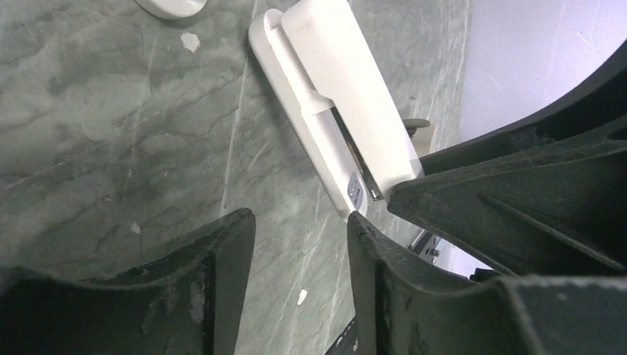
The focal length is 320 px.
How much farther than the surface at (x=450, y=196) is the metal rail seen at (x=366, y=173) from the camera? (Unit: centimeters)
Approx. 2.3 cm
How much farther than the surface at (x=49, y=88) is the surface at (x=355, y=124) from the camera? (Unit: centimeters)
Approx. 4.6 cm
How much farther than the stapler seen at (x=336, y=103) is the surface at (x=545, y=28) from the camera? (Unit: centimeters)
Approx. 33.7 cm
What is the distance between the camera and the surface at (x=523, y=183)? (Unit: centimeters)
Approx. 11.5 cm
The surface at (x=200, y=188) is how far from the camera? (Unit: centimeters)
Approx. 12.9 cm
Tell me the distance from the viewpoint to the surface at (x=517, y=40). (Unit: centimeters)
Approx. 48.6 cm
